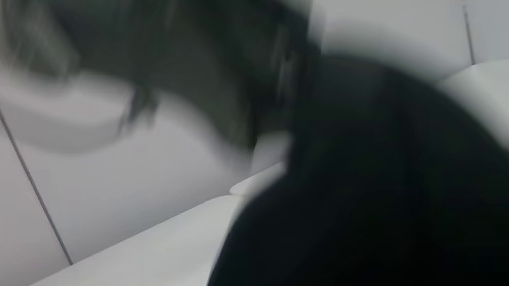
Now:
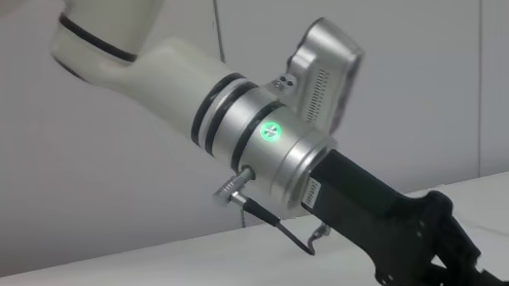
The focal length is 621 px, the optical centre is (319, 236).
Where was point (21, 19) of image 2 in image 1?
out of view
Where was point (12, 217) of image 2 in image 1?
out of view
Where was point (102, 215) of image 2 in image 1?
out of view
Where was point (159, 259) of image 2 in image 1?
out of view
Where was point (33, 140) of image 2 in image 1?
out of view
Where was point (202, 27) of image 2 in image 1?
out of view
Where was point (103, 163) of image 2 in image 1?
out of view
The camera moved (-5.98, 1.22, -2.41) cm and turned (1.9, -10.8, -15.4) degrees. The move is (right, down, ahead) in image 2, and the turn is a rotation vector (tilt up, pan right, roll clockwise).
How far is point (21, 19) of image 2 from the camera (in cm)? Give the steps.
Match in image 1: out of view, so can't triangulate
Estimated depth ≈ 69.9 cm
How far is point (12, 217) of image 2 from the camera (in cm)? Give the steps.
Match in image 1: out of view, so can't triangulate
Estimated depth ≈ 75.1 cm
